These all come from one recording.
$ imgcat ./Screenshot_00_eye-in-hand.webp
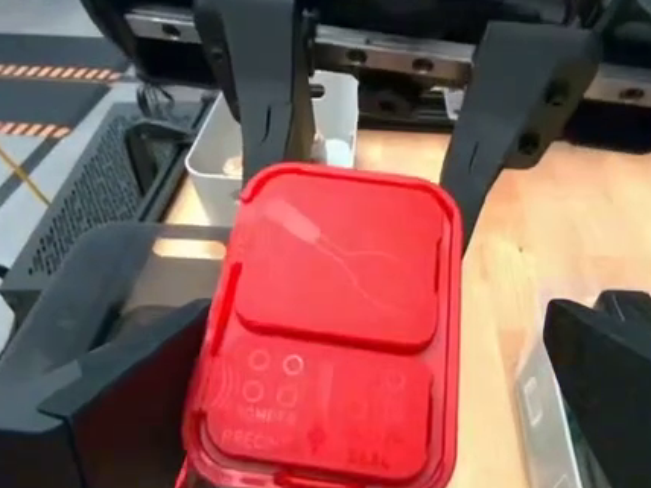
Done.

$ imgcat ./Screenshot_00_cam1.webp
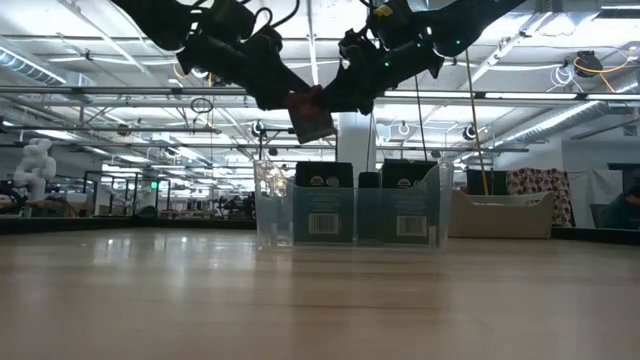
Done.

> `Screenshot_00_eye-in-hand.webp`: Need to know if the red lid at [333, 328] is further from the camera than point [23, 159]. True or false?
False.
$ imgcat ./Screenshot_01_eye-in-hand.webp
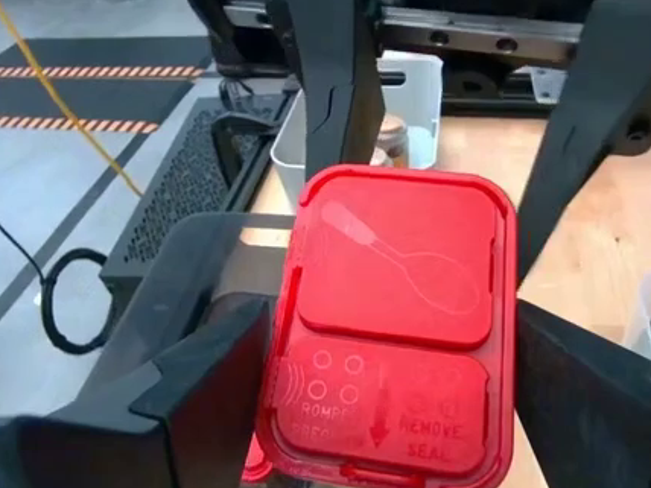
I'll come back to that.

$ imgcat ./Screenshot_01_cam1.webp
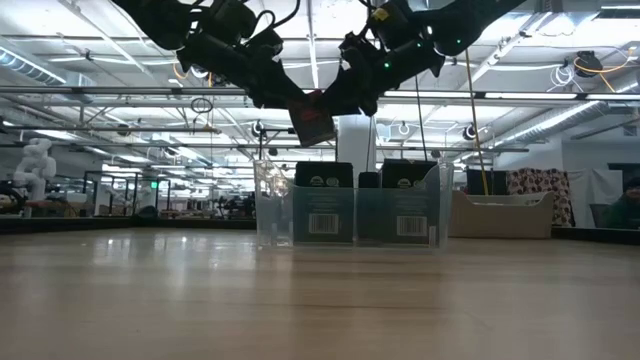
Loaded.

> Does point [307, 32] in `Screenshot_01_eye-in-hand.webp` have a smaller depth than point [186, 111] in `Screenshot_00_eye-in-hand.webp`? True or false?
True.
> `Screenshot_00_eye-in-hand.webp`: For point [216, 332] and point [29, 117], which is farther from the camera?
Point [29, 117].
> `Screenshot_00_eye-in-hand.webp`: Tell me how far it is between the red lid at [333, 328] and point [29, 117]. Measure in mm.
2643 mm.
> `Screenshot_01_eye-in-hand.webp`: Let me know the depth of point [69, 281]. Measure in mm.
1564 mm.
